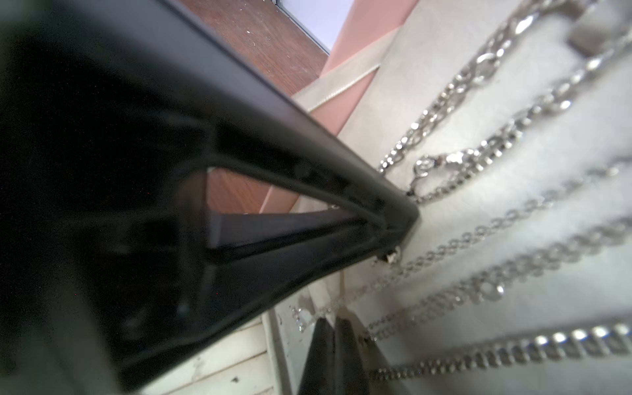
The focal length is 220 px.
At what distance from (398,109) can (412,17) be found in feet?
0.088

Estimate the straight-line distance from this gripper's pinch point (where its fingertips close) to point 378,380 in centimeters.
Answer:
2.7

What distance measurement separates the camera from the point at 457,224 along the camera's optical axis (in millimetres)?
60

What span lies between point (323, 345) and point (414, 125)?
2.95 inches

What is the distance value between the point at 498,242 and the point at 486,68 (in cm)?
4.0

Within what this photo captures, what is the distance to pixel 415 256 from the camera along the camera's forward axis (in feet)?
0.228

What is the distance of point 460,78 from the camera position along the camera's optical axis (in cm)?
5.8

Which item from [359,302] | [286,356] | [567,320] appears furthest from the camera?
[286,356]

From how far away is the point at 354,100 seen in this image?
90 millimetres

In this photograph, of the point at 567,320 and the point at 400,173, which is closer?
the point at 567,320

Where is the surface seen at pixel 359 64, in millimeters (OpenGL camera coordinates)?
(14, 47, -82)

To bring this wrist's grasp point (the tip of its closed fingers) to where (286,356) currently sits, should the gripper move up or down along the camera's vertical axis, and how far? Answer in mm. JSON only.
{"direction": "down", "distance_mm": 32}

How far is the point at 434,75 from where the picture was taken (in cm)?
6.5

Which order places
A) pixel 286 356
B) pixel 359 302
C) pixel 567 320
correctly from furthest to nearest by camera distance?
pixel 286 356
pixel 359 302
pixel 567 320

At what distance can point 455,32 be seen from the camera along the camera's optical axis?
60mm

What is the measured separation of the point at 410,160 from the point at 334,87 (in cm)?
4.3

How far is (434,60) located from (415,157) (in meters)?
0.027

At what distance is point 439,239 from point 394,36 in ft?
0.209

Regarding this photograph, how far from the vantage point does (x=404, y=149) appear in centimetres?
7.2

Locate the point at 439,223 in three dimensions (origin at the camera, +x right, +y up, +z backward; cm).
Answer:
(3.4, -0.7, -6.3)

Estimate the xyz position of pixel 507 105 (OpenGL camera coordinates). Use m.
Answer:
(0.043, 0.020, -0.051)

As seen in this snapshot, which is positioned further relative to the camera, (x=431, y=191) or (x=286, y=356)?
(x=286, y=356)

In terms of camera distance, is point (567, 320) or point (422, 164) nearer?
point (567, 320)

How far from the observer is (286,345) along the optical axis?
12.5 centimetres

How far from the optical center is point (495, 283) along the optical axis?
0.054 m

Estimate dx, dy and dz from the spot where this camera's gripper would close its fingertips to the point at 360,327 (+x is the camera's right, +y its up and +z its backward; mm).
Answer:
(17, -4, -7)
